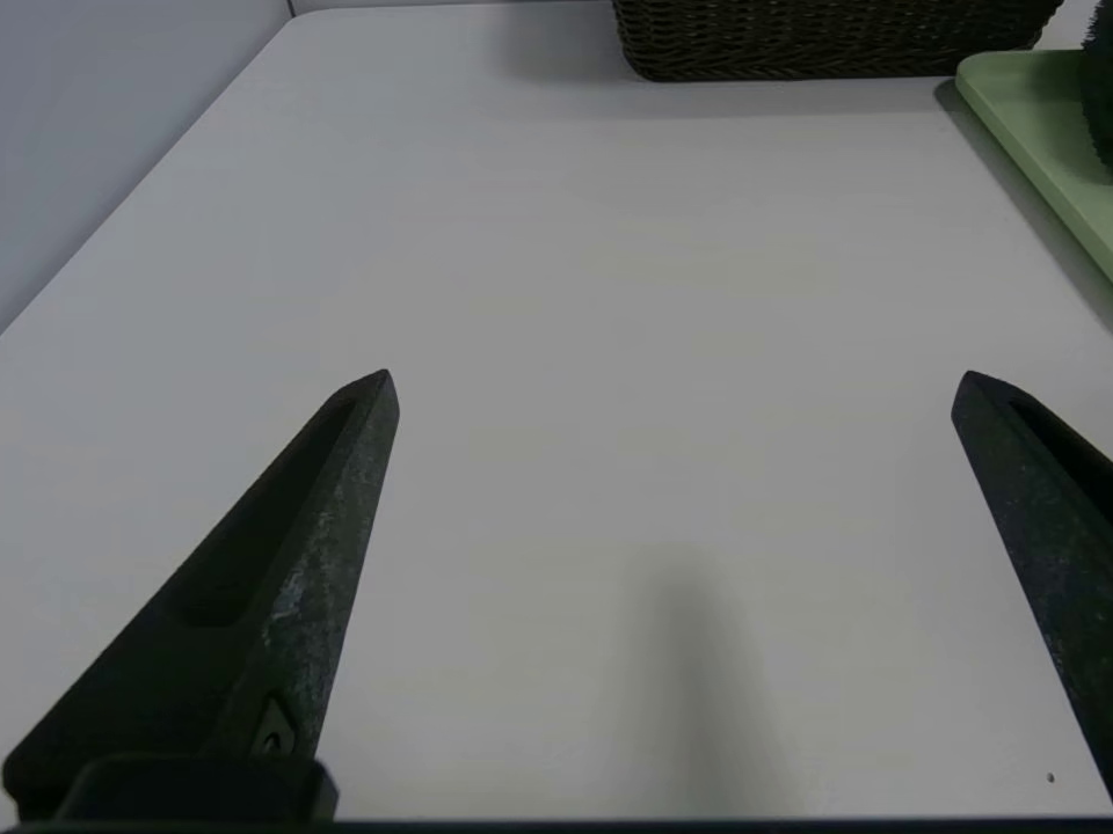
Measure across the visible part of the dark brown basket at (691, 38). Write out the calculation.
Real span ≈ 23.0 cm
Opposite edges: (622, 40), (1035, 40)
Apparent span = 1035 − 622 = 413 px
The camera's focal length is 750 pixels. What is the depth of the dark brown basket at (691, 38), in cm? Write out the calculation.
Depth = focal length × real span ÷ apparent span = 750 × 23.0 ÷ 413 = 41.8 cm
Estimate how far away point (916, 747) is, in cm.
17.5
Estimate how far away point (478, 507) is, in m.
0.228
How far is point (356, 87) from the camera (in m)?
0.447
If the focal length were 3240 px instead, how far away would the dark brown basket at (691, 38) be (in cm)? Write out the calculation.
Depth = focal length × real span ÷ apparent span = 3240 × 23.0 ÷ 413 = 180.4 cm
